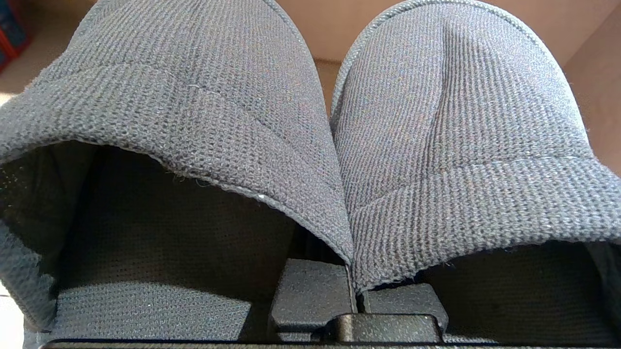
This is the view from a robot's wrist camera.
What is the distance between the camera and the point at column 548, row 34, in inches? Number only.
43.2
